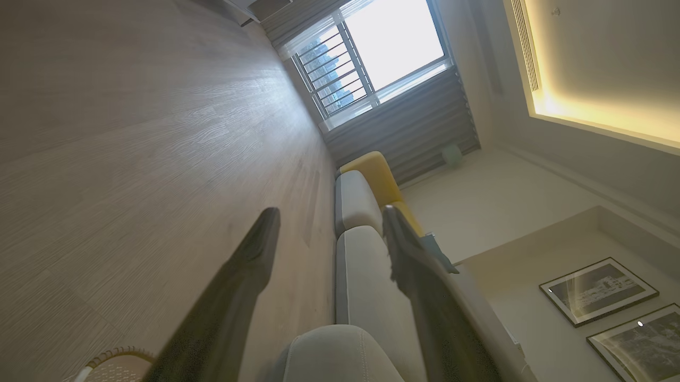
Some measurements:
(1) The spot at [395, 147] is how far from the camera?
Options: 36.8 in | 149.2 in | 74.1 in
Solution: 149.2 in
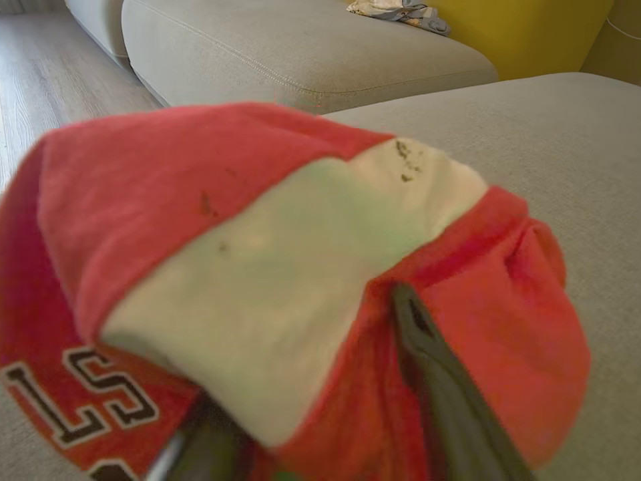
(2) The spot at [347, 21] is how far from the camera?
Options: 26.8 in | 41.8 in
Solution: 26.8 in
